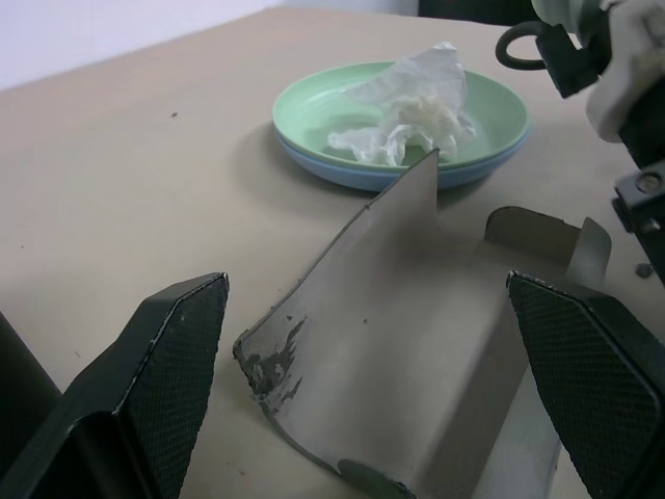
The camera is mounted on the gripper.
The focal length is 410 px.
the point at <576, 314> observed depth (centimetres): 7.4
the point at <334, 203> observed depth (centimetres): 27.0
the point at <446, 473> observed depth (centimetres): 14.1
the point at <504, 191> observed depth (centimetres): 26.8
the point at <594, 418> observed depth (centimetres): 6.9
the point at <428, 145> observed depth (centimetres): 27.2
